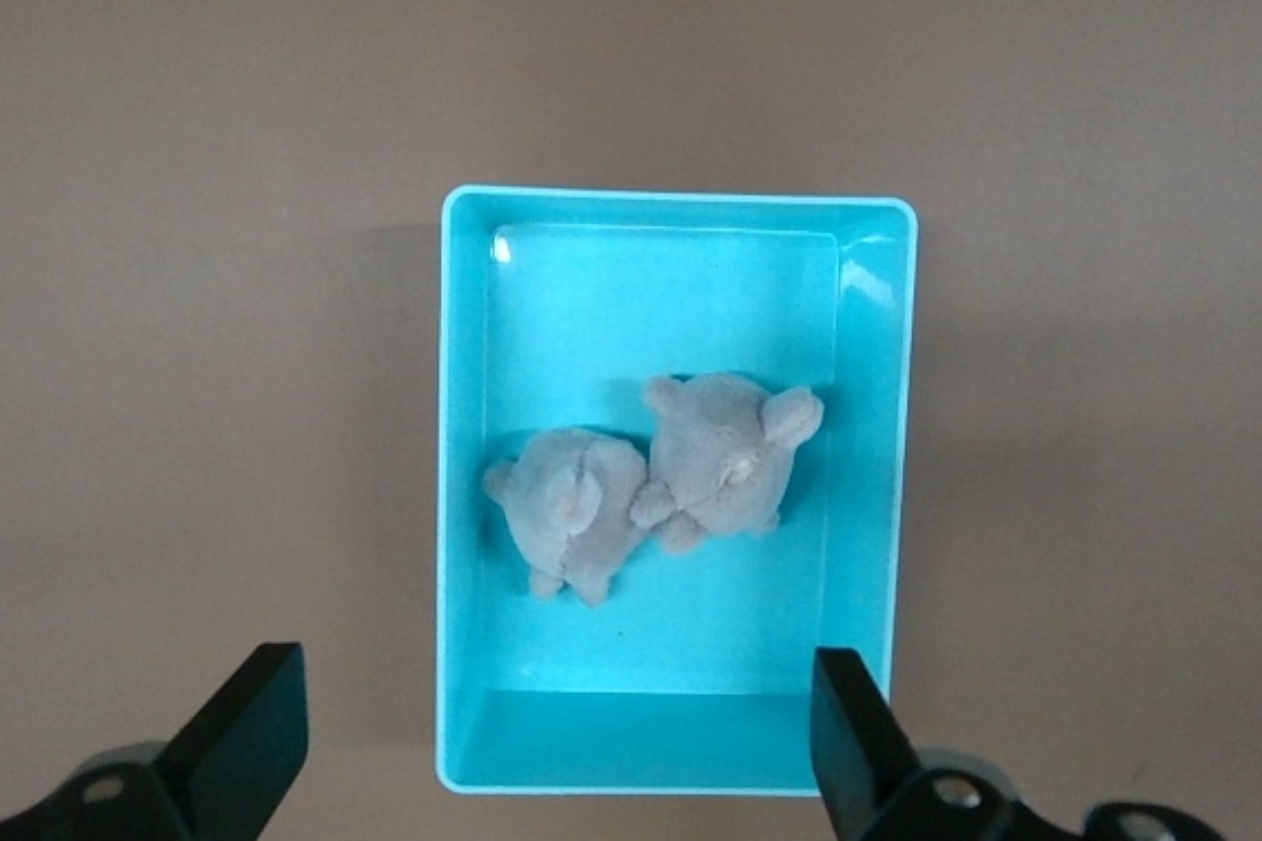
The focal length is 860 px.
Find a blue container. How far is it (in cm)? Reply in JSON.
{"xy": [653, 307], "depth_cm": 54.2}
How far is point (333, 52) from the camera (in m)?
0.523
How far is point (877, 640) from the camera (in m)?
0.469
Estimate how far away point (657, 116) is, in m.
0.533
